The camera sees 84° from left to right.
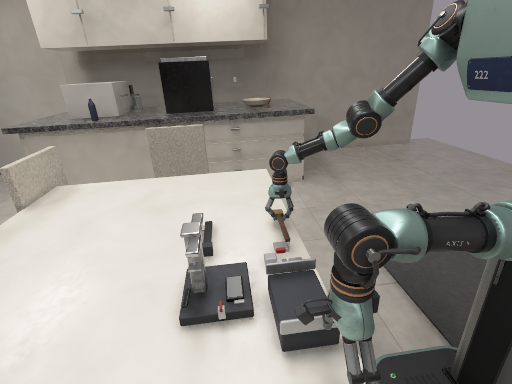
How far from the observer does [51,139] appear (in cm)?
310.3

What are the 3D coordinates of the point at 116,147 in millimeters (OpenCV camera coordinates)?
(-1586, -506, 3219)

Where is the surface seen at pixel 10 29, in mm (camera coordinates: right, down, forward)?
(-3308, -2190, 3815)

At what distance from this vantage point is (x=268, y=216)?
4.067 ft

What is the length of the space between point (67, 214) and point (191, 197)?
58.2 cm

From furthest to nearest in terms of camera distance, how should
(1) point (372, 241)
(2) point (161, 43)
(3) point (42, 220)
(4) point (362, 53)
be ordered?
(4) point (362, 53) → (2) point (161, 43) → (3) point (42, 220) → (1) point (372, 241)

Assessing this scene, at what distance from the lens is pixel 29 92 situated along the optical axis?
4.128 metres

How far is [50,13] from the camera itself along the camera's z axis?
10.547 ft

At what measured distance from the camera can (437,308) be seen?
1.656 m

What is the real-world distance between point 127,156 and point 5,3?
2.759 meters

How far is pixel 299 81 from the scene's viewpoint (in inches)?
178.23

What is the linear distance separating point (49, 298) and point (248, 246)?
2.054 ft

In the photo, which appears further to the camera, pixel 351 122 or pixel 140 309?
pixel 351 122

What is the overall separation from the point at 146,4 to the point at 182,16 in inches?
16.30

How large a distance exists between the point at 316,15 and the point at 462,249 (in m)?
4.715

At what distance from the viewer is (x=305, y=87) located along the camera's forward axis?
15.007 feet

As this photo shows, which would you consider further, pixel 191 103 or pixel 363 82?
pixel 363 82

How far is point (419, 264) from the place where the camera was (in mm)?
2024

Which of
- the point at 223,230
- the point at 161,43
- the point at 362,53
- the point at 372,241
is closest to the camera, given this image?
the point at 372,241

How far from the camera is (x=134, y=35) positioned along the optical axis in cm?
339.5

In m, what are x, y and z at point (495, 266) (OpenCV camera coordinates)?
(0.710, 0.221, 0.840)

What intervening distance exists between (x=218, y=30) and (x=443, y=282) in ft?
11.436
